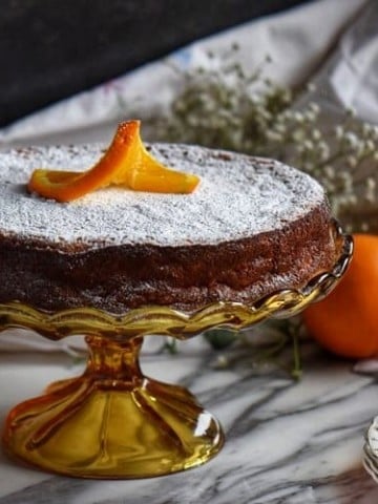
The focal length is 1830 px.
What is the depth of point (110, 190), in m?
0.896
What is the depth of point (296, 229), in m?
0.870
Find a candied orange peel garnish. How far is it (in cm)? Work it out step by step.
Pixel: (116, 171)
Opposite edges: (27, 184), (195, 175)
Span in pixels = sqrt((195 - 27)^2 + (184 - 175)^2) = 168 px
True span: about 8.2 cm
Distance from the camera = focal length * true span / span in pixels = 1830 * 8.2 / 168 = 89.3 cm
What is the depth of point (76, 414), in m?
0.942
